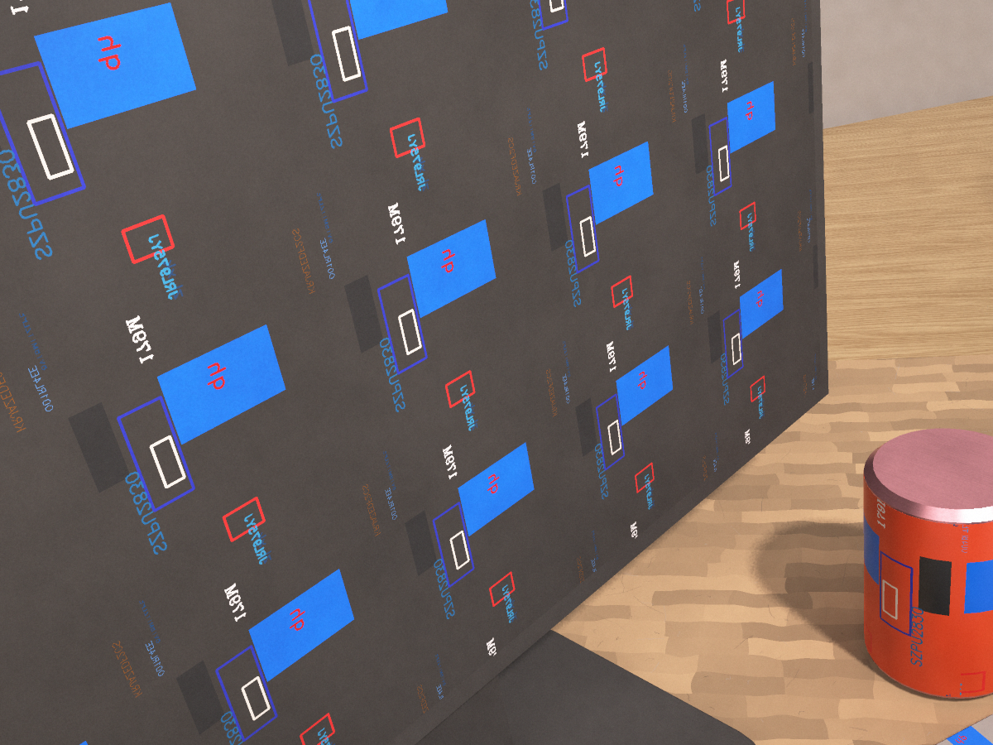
the depth at the spot at [443, 623]? Answer in a sentence.
The spot at [443, 623] lies at roughly 15.7 in from the camera.
depth of the spot at [330, 324]
Answer in a sentence.
The camera sees the spot at [330, 324] at a depth of 12.9 in.
What's the camera depth reading for the spot at [340, 474]? Answer in a sentence.
The z-distance from the camera to the spot at [340, 474] is 13.6 in.
Estimate depth: the spot at [758, 594]. Answer in a sentence.
In this image, the depth of the spot at [758, 594] is roughly 22.4 in.
